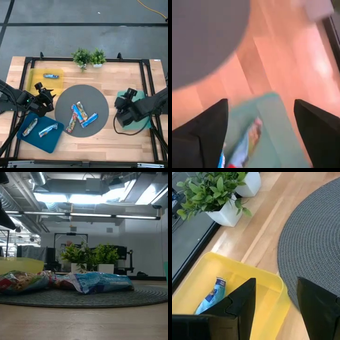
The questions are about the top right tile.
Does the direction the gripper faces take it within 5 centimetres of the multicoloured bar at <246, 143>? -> no
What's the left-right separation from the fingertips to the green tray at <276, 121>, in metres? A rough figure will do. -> right: 0.05 metres
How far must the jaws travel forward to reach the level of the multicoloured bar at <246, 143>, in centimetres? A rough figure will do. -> approximately 12 centimetres
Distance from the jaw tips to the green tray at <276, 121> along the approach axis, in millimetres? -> approximately 173 millimetres
